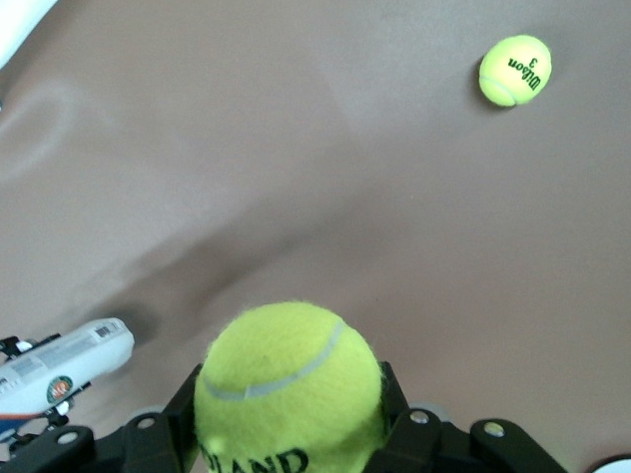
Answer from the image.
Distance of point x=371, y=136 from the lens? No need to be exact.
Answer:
48 cm.
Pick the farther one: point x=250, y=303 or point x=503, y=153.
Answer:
Point x=250, y=303.
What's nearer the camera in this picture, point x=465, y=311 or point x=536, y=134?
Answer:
Point x=536, y=134.
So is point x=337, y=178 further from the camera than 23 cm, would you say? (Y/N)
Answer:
Y.
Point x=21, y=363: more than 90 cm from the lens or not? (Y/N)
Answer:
N.
